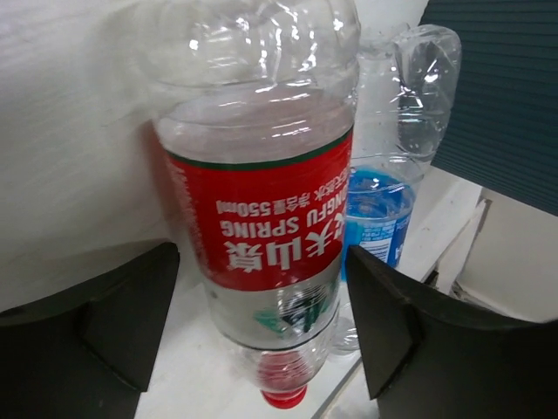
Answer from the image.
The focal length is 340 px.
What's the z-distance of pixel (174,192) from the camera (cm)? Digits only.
13.9
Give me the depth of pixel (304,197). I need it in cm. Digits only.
9.8
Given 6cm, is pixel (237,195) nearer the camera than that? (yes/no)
No
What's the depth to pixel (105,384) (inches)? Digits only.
3.4
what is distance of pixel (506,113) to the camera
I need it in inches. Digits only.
7.9
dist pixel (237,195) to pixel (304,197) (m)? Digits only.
0.019
